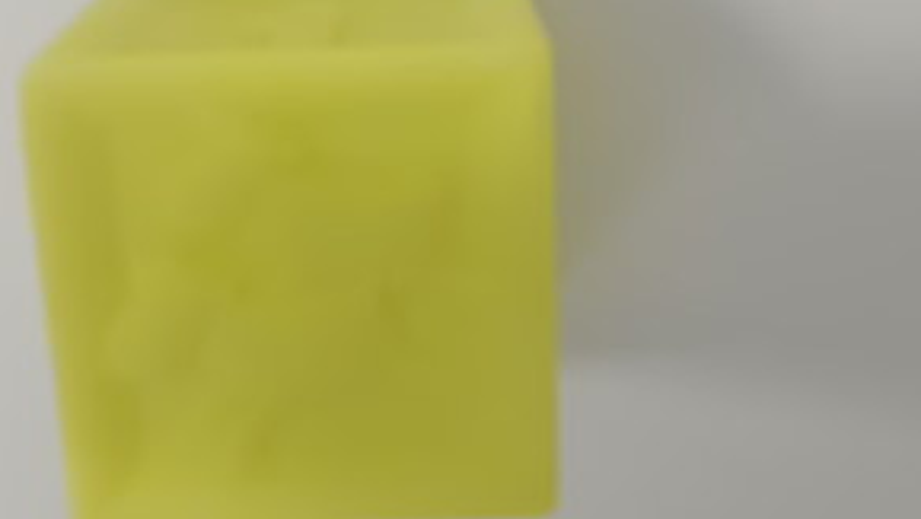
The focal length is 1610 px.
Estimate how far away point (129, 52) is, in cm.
16.3
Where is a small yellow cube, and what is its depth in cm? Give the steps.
Pixel: (291, 163)
Edge pixels: (42, 257), (551, 236)
Apparent span = √((551 - 42)² + (257 - 236)²) = 509 px
True span ≈ 5.2 cm
Depth = focal length · true span / apparent span = 1610 · 5.2 / 509 = 16.4 cm
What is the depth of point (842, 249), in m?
0.221
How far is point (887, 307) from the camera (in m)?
0.223
